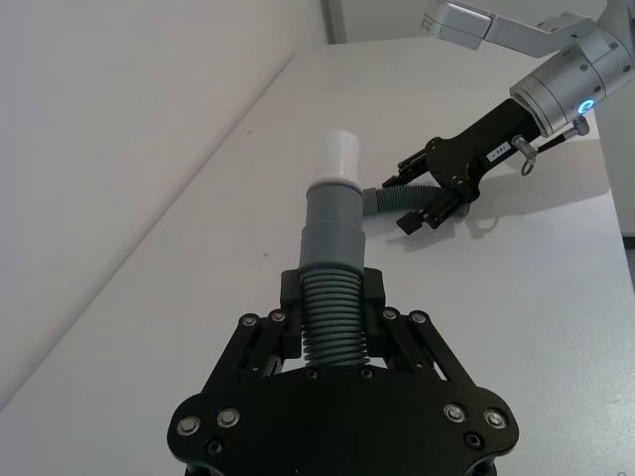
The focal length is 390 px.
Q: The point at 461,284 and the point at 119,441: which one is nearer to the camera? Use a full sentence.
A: Of the point at 461,284 and the point at 119,441, the one in front from the camera's view is the point at 119,441.
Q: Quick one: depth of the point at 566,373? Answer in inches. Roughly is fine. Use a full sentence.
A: As far as I can tell, the point at 566,373 is 12 inches from the camera.
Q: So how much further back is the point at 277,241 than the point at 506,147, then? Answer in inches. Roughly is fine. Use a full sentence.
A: Depth-wise, the point at 277,241 exceeds the point at 506,147 by 3 inches.
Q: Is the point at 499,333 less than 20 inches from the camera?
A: Yes
